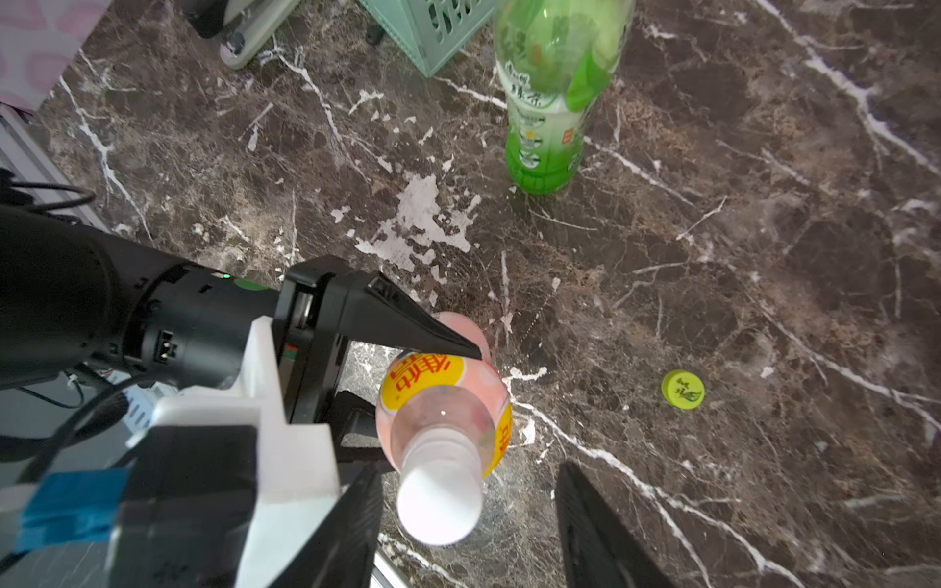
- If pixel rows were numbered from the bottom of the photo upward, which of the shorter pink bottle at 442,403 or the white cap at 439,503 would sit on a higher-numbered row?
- the shorter pink bottle
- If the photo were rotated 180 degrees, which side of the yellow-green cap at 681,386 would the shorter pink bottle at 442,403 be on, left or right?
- right
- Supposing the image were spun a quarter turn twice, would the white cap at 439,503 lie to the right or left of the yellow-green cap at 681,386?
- right
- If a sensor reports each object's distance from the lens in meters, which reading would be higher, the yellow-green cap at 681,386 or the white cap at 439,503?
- the yellow-green cap
